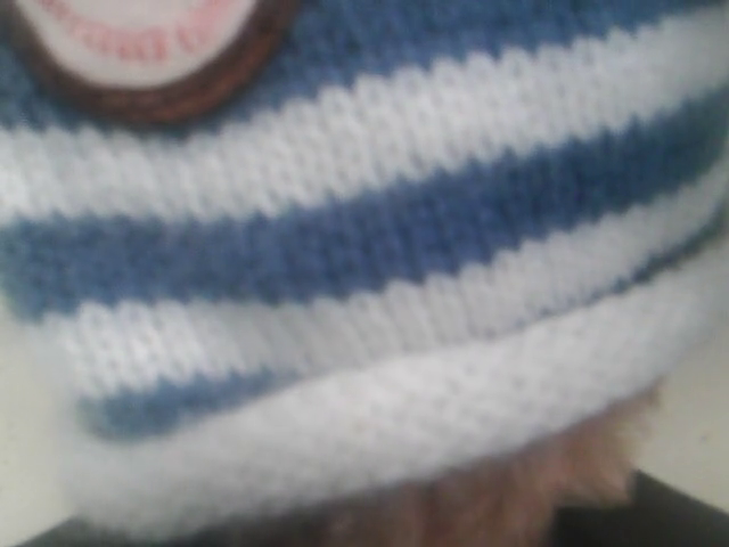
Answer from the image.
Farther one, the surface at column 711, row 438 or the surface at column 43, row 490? It's the surface at column 43, row 490.
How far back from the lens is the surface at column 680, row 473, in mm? 166 mm, roughly.
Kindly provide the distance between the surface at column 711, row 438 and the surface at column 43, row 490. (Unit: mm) 306 mm or so.
